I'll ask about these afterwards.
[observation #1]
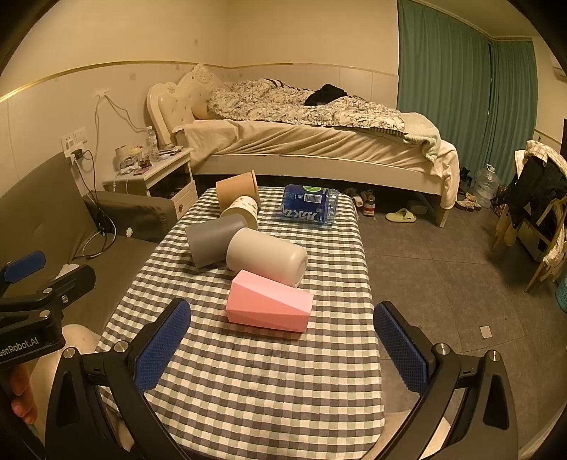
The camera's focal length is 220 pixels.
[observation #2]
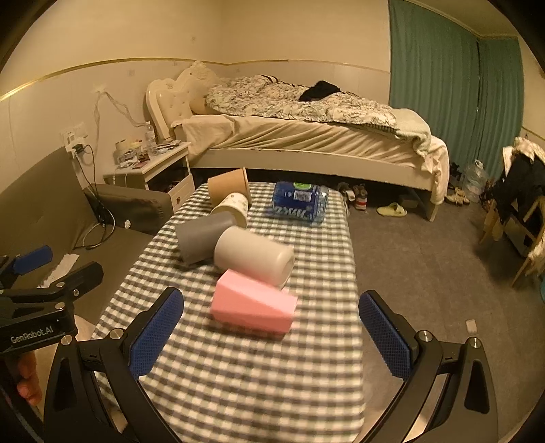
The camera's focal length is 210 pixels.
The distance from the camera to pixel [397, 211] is 132.1 cm.
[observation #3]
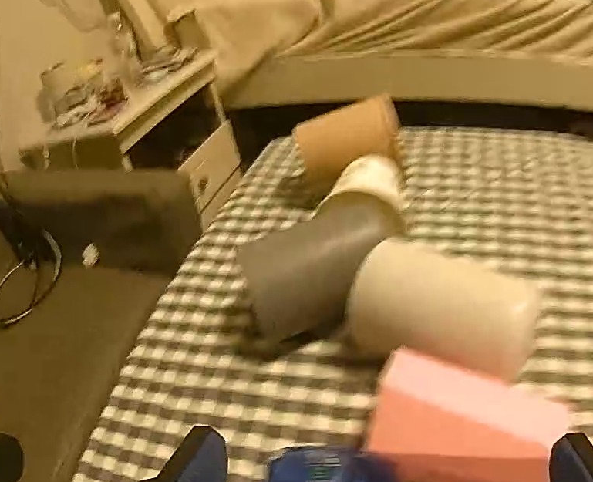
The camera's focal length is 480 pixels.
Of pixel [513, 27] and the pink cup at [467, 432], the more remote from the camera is pixel [513, 27].
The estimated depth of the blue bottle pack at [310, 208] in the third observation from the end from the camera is 43.2 cm.
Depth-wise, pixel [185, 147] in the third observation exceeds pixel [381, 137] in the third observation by 99.0 cm.
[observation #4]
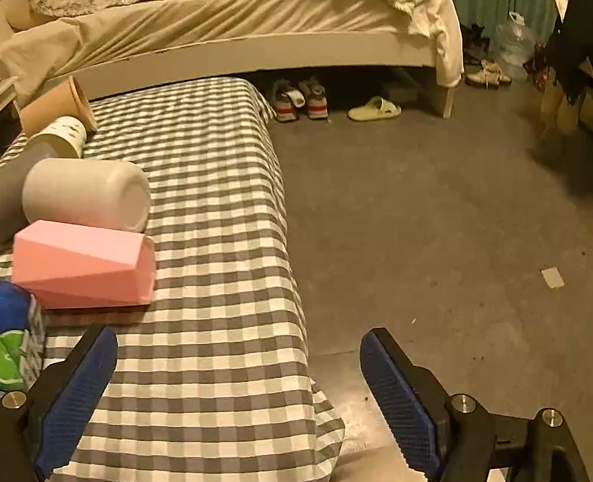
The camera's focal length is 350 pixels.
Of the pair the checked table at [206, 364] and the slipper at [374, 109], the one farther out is the slipper.
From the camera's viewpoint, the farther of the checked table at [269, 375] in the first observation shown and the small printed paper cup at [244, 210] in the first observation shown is the small printed paper cup.
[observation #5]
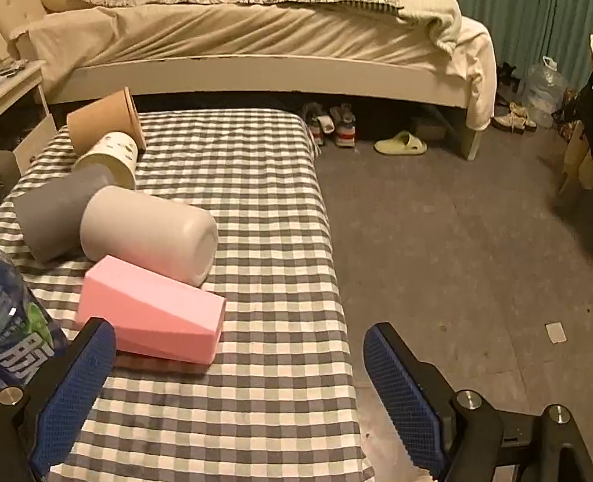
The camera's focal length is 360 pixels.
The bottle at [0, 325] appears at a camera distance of 15.4 cm.
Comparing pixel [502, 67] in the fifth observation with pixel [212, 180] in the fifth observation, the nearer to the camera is pixel [212, 180] in the fifth observation.
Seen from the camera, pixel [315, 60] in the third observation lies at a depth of 129.0 cm.
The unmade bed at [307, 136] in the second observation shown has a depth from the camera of 117.3 cm.
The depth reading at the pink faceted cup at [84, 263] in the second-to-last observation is 19.3 cm.
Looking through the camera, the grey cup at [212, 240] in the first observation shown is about 32.8 cm away.
